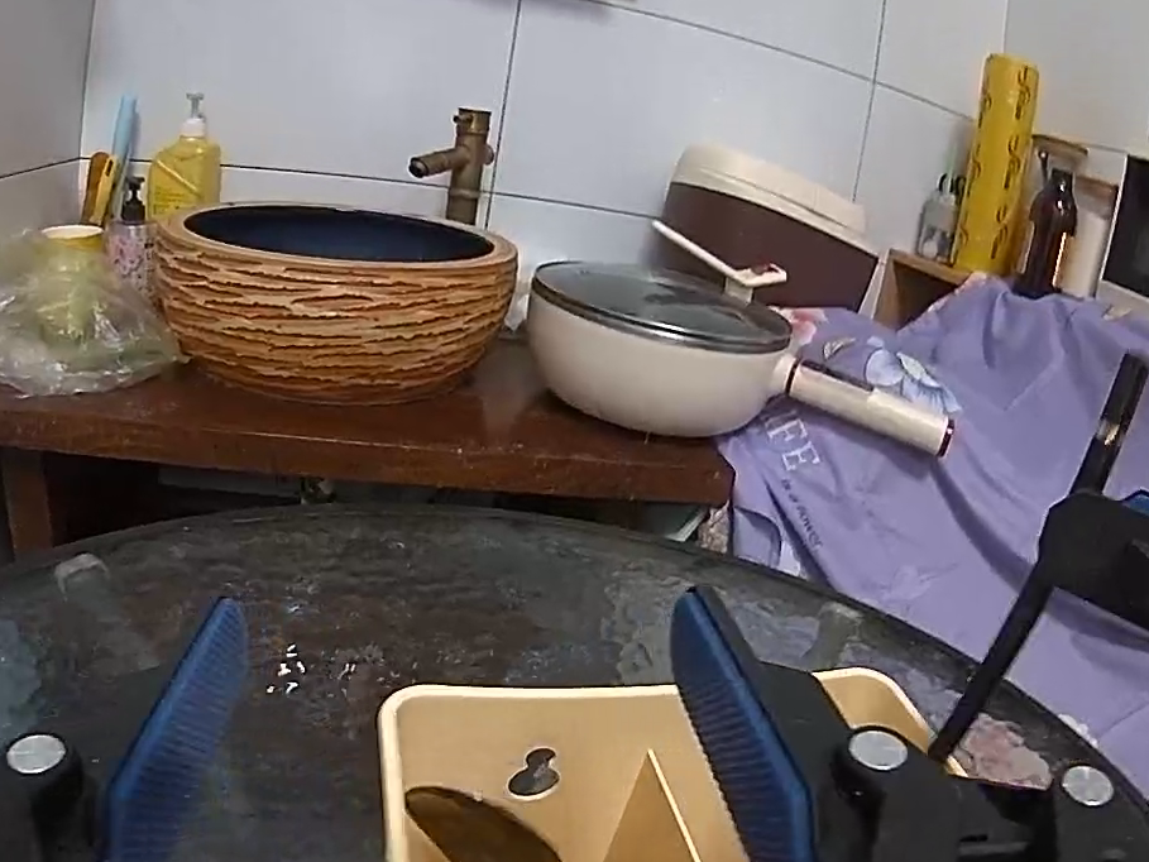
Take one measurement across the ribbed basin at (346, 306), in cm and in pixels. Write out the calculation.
Physical size ≈ 33.7 cm
Opposite edges: (158, 286), (499, 323)
Apparent size = √((499 − 158)² + (323 − 286)²) = 343 px
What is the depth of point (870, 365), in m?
0.731
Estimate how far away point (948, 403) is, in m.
0.701
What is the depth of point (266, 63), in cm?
96.7
